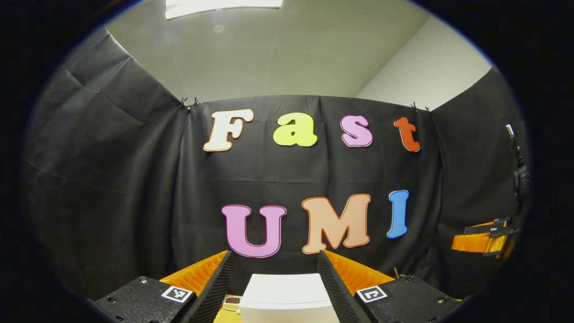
**Question:** In terms of distance to the camera, which is greater: point (262,198) or point (368,86)?
**Answer:** point (368,86)

**Question:** For this image, is point (144,200) less than 30 cm away from the camera? (Y/N)
**Answer:** N

**Question:** I want to know how far point (177,142) is from the camera. (in centimetres) Number only.
**Answer:** 88.1

**Question:** From the viewpoint of this shot, is point (344,114) under 200 cm away? (Y/N)
**Answer:** Y

**Question:** How far do you reckon point (262,198) is from point (368,86), in centimetres? Number only.
**Answer:** 257.8

**Question:** I'd like the distance from the camera to point (289,144). (in centimetres) Number only.
**Answer:** 87.6

**Question:** Estimate the distance between the camera and point (349,122). (in centimetres) Number only.
**Answer:** 91.2

**Question:** Let me check the distance from point (144,200) to point (349,122). (in centimetres) Number only.
**Answer:** 114.5

